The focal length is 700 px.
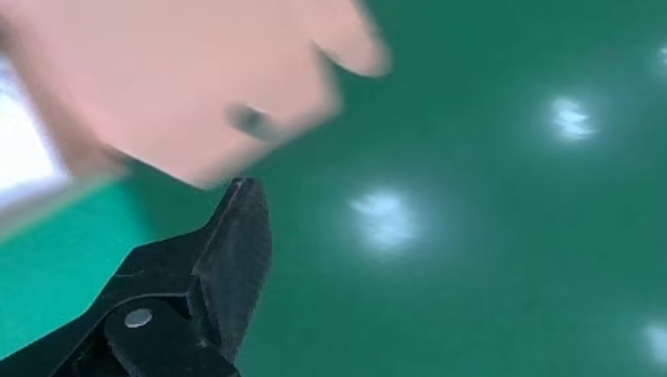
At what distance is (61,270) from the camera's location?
1.615ft

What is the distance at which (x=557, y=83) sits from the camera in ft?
2.365

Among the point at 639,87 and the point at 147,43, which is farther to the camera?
the point at 639,87

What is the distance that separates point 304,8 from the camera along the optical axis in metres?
0.537

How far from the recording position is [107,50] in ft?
1.506

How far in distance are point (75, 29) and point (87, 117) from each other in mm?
54

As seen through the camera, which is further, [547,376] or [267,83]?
[547,376]

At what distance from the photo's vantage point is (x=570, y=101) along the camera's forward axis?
728 mm

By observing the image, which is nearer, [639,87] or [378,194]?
[378,194]

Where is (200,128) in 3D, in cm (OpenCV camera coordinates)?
(-8.6, -4.0, 48.1)

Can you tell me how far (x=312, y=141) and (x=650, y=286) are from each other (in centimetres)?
44.9

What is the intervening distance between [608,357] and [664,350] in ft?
0.316

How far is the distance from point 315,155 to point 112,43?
0.185 metres

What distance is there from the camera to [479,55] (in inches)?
26.19

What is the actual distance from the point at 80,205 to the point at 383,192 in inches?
9.29

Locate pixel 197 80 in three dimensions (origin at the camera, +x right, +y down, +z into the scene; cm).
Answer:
(-8.9, -7.3, 48.5)

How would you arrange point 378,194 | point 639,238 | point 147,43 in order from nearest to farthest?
point 147,43 → point 378,194 → point 639,238

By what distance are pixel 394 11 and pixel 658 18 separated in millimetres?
423

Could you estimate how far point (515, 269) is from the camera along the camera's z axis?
0.672 meters

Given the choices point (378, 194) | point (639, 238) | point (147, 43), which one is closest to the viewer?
point (147, 43)

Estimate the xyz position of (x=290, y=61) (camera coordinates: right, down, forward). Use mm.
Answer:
(-30, -94, 524)

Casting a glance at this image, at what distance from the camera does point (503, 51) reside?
26.86 inches

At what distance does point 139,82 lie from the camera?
1.525 feet
